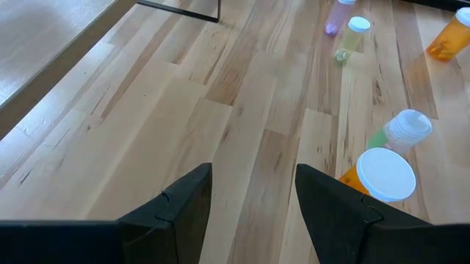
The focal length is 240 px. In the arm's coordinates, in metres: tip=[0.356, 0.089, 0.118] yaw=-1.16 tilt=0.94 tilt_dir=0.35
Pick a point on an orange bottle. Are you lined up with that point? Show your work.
Orange bottle: at (451, 41)
Going straight down, the gripper lands at: (238, 234)
Offset right in the picture ≈ 0.323 m
Offset up in the picture ≈ 0.270 m
Picture right, in the arm's axes = (cos(yaw), sin(yaw)) = (cos(-1.16), sin(-1.16)) = (0.399, -0.917)
Picture up, in the arm's axes = (-sin(yaw), cos(yaw)) = (0.917, 0.399)
Move = offset right * picture right + offset up * picture up = 0.323 * (0.399, -0.917) + 0.270 * (0.917, 0.399) = (0.376, -0.188) m
New position = tip + move = (0.356, 0.089) + (0.376, -0.188) = (0.732, -0.099) m
Distance to move = sqrt(0.376^2 + (-0.188)^2) = 0.420 m
Lined up (within 0.02 m)? 0.420 >= 0.02, so no
